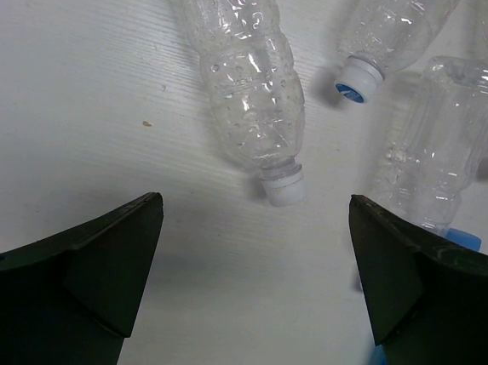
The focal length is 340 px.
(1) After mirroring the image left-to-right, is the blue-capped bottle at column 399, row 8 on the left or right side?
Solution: left
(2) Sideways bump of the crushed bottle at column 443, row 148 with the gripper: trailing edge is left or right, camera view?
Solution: left
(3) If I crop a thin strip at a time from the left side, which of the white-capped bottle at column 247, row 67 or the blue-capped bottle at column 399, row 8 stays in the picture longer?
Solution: the blue-capped bottle
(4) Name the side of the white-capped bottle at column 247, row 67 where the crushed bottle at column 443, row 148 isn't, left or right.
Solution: left
